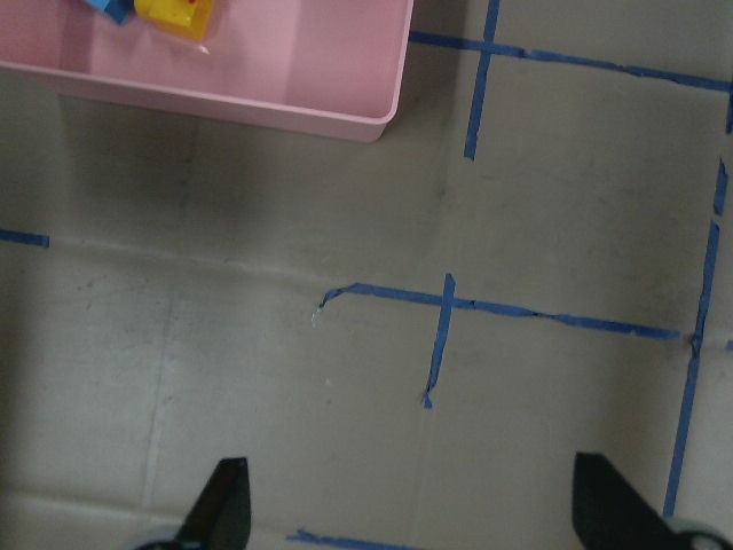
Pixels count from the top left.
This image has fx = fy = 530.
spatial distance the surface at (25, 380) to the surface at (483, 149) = 47.6 cm.
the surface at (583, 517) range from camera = 13.9 cm.
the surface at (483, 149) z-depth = 49.0 cm.
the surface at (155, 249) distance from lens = 49.1 cm.
